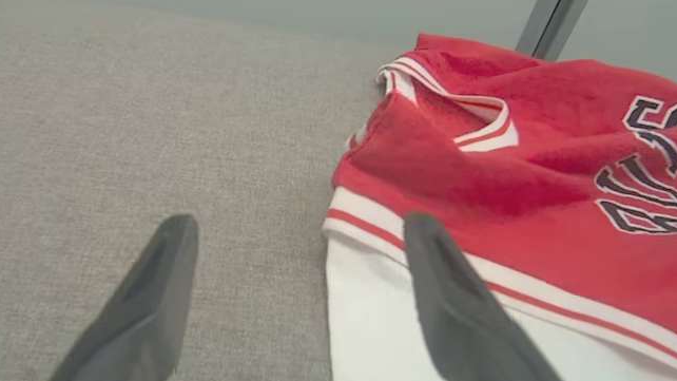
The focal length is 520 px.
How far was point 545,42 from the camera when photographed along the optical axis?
0.720 metres

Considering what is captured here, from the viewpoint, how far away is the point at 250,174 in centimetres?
23.0

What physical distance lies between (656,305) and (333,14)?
0.536m

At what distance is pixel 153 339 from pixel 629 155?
0.255 m

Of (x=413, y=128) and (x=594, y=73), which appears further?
(x=594, y=73)

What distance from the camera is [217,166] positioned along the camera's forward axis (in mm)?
231

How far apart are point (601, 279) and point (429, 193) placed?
77 mm

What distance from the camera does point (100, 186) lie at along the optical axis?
208 millimetres

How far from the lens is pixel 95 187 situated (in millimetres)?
207

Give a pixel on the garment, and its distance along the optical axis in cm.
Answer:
(532, 190), 22.6 cm

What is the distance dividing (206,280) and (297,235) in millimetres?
41

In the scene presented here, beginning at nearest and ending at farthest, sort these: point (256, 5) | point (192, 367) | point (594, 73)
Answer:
point (192, 367), point (594, 73), point (256, 5)

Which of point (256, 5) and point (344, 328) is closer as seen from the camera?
point (344, 328)

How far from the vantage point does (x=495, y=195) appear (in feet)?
0.716

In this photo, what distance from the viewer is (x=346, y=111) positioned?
0.288 meters

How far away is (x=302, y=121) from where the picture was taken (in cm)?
27.2

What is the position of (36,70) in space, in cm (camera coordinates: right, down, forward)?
(-16.3, -6.4, 26.8)

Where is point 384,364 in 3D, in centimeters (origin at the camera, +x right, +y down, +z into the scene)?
(1.5, 5.6, 17.3)
